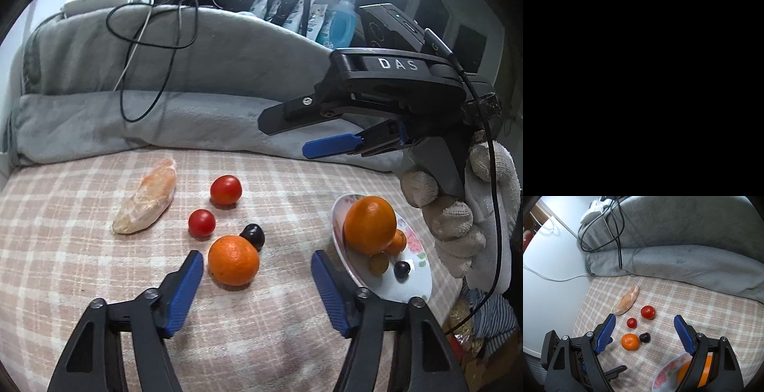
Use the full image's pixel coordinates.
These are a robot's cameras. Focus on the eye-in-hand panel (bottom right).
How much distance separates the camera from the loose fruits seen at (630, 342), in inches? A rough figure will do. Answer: Roughly 7 in.
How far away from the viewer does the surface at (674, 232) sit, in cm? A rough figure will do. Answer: Its depth is about 15 cm.
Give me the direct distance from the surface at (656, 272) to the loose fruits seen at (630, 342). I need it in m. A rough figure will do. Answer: Estimated: 0.17 m.
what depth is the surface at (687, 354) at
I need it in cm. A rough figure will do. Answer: Roughly 12 cm.
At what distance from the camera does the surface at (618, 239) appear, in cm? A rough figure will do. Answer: 23 cm from the camera.
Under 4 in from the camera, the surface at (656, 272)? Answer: No.
